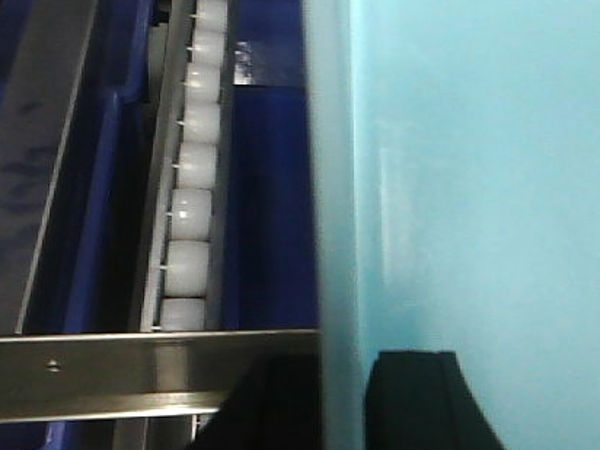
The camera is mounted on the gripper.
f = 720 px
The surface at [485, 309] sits 6.7 in from the camera.
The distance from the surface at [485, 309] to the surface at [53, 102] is 12.1 in.
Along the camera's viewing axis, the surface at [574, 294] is 6.8 in out.
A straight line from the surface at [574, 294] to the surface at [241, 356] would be 7.6 in long.
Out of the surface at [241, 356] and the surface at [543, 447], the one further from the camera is the surface at [241, 356].
